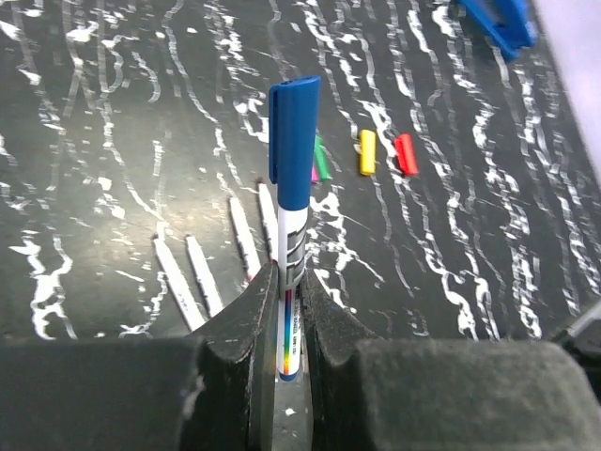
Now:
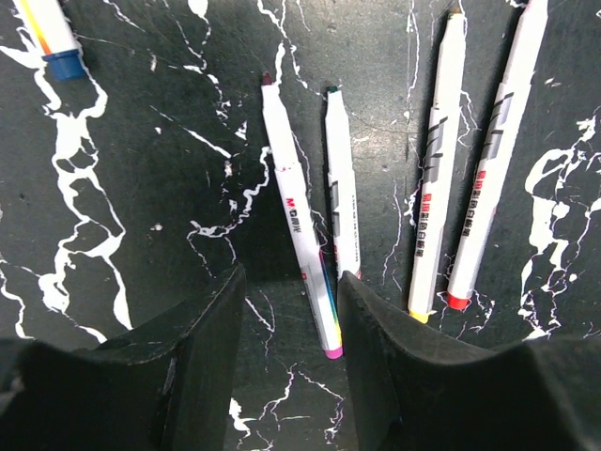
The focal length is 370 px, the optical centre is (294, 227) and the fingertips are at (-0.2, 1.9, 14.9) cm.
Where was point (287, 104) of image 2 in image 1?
[168, 247]
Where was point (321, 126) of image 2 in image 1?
[187, 255]
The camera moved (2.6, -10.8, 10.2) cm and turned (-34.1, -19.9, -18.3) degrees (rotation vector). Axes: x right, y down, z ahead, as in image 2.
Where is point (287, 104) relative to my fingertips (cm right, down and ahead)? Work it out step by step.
In image 1: (168, 247)
Lens distortion: small
Without the rotation = (168, 247) rotated by (34.1, 19.9, 18.3) degrees = (332, -15)
Disparity in y = -15 - 104 = -119 px
Pixels from centre = -15 - 227 = -242 px
Depth = (focal length × move down - pixels from centre × move ahead) / disparity = (370 × (-10.8) - (-242) × 10.2) / (-119) = (-3996 - (-2468.4)) / (-119) = -1527.6 / (-119) = 12.8 cm
Right of the camera = (x - centre x) × depth / focal length = (287 - 294) × 12.8 / 370 = -0.2 cm
Down from the camera = (y - centre y) × depth / focal length = (104 - 227) × 12.8 / 370 = -4.3 cm
From the fingertips = (right, down, depth) - fingertips = (-0.2, -4.3, 12.8) - (-0.2, 1.9, 14.9) = (0.0, -6.2, -2.1) cm
Would the fingertips close on that exact spot? no
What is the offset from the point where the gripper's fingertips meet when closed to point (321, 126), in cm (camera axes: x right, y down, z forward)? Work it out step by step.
In image 1: (187, 255)
Lens distortion: small
Without the rotation = (187, 255) rotated by (34.1, 19.9, 18.3) degrees = (349, 1)
Disparity in y = 1 - 126 = -125 px
Pixels from centre = 1 - 227 = -226 px
Depth = (focal length × move down - pixels from centre × move ahead) / disparity = (370 × (-10.8) - (-226) × 10.2) / (-125) = (-3996 - (-2305.2)) / (-125) = -1690.8 / (-125) = 13.5 cm
Right of the camera = (x - centre x) × depth / focal length = (321 - 294) × 13.5 / 370 = 1.0 cm
Down from the camera = (y - centre y) × depth / focal length = (126 - 227) × 13.5 / 370 = -3.7 cm
From the fingertips = (right, down, depth) - fingertips = (1.0, -3.7, 13.5) - (-0.2, 1.9, 14.9) = (1.2, -5.6, -1.4) cm
Would the fingertips close on that exact spot? no
